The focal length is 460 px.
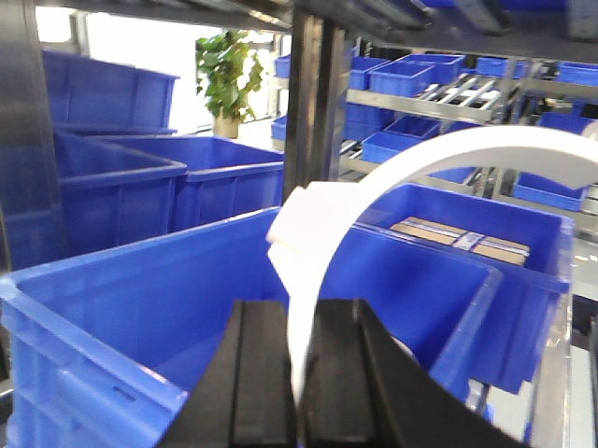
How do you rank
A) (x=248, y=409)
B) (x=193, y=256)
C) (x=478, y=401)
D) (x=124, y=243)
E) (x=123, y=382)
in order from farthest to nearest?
(x=124, y=243), (x=478, y=401), (x=193, y=256), (x=123, y=382), (x=248, y=409)

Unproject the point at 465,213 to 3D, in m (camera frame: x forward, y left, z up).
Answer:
(0.932, -0.331, -0.011)

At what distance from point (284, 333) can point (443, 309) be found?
51.5 centimetres

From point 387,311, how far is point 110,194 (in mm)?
422

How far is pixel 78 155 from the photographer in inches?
37.05

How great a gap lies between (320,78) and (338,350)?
77.9cm

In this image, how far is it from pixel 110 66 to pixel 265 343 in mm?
1094

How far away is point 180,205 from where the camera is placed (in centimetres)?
79.4

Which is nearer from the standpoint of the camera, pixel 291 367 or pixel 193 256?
pixel 291 367

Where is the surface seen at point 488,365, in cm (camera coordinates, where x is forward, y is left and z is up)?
(58.5, -23.5, -19.8)

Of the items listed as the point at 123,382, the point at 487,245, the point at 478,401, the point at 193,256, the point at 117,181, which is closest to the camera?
the point at 123,382

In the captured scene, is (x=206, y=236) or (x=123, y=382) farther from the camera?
(x=206, y=236)

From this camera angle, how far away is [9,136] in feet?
1.335

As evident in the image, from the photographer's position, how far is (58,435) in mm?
317

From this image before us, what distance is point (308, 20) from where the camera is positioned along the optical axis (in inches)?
31.02

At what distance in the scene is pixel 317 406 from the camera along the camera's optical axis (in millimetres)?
82

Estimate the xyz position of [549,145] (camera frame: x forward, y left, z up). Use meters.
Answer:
(0.105, -0.056, 0.014)

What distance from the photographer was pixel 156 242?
469mm

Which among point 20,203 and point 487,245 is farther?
point 487,245

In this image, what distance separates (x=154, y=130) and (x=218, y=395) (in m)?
1.171

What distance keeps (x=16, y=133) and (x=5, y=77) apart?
0.048 metres

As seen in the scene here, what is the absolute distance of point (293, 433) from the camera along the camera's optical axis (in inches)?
2.96

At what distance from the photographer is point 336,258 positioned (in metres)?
0.638
